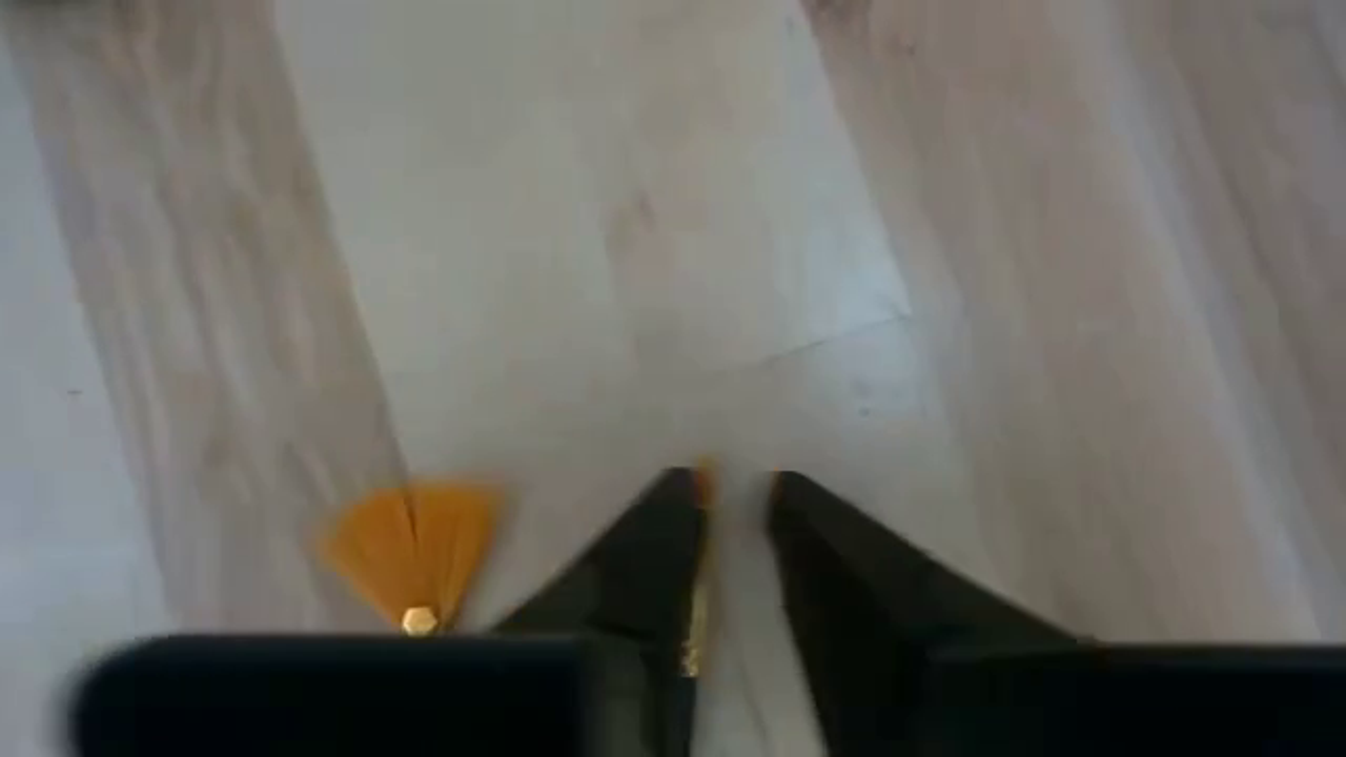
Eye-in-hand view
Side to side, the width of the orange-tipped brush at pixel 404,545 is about 1.9 cm.
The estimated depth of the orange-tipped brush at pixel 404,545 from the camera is 9.0 cm.
